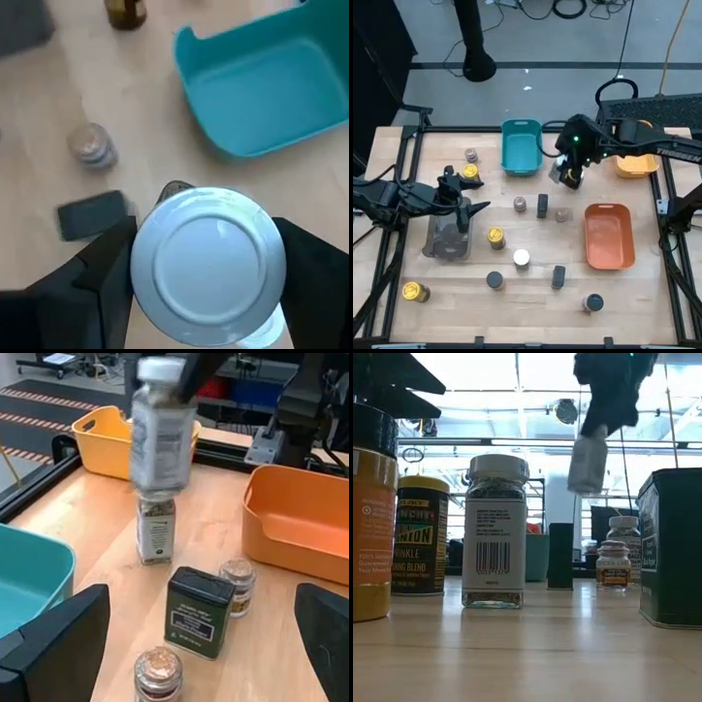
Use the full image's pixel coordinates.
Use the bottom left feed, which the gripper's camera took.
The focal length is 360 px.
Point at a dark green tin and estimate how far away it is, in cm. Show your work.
Pixel: (198, 613)
Endpoints: (167, 605), (227, 619)
Size in the image = √((227 − 167)² + (619 − 605)²) = 62 px
Real size ≈ 5.7 cm
Distance from the camera = focal length × real size / size in the image = 360 × 5.7 / 62 = 33.1 cm
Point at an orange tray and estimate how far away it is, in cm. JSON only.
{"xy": [329, 524], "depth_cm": 53.4}
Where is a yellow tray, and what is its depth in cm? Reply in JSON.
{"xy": [103, 441], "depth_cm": 58.0}
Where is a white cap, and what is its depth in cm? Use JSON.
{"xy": [162, 370], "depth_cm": 27.0}
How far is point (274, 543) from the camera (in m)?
0.440
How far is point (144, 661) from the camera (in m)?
0.289
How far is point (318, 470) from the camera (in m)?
0.682
